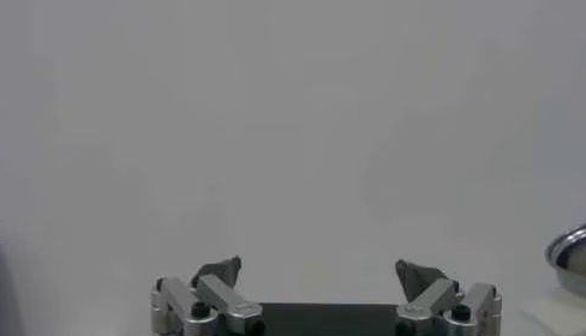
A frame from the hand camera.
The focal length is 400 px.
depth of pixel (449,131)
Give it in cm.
63.4 cm
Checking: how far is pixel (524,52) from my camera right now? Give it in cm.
63.0 cm
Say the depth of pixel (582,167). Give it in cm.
62.3 cm
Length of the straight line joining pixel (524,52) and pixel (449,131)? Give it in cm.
17.6 cm
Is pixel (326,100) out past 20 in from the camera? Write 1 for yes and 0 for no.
1
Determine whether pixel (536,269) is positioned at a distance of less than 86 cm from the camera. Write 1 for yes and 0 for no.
1
